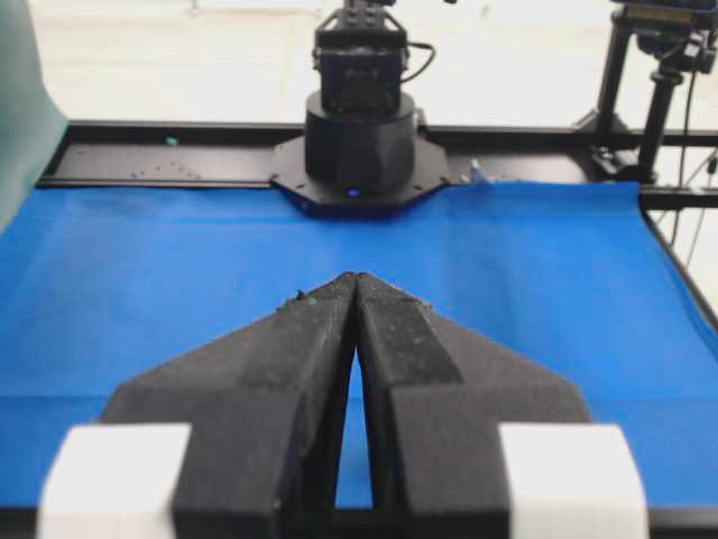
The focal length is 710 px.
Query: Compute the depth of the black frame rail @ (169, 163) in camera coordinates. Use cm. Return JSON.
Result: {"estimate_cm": 87.6}
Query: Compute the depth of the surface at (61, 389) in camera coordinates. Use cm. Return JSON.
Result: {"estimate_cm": 54.7}
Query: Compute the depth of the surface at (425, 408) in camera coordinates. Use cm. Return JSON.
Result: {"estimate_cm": 8.7}
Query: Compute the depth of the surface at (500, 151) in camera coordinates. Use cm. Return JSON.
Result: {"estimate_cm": 90.8}
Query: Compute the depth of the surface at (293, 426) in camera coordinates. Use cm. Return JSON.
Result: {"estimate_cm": 8.7}
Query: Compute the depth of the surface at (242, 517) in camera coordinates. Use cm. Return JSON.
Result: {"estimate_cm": 7.0}
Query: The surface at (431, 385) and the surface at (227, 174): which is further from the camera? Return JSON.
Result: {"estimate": "surface at (227, 174)"}
